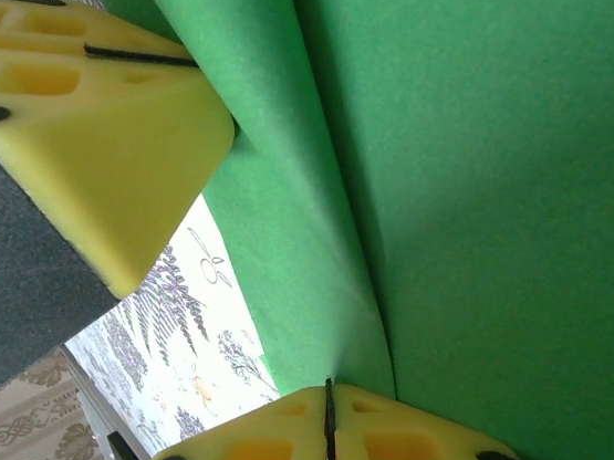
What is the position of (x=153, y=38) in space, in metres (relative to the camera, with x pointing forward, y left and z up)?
(0.084, 0.029, 0.037)

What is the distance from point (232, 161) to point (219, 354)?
0.076m

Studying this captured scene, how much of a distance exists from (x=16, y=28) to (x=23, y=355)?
0.057 m

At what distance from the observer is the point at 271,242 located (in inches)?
3.53

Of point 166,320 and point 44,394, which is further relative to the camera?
point 44,394

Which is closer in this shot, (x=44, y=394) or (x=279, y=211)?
(x=279, y=211)

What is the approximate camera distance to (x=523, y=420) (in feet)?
0.192

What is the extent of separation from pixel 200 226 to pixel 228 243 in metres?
0.016

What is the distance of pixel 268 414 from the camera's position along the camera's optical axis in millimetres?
76

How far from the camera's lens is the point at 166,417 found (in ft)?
0.774

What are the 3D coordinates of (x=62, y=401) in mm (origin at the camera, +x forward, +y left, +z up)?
(623, 351, -247)

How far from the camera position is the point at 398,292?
0.226ft

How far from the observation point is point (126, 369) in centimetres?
27.8

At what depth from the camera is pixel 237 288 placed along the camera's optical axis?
0.114 metres

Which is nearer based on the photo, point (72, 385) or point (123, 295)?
point (123, 295)

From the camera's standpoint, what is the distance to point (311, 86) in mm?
65

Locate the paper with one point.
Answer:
(499,175)

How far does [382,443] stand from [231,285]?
0.199 feet
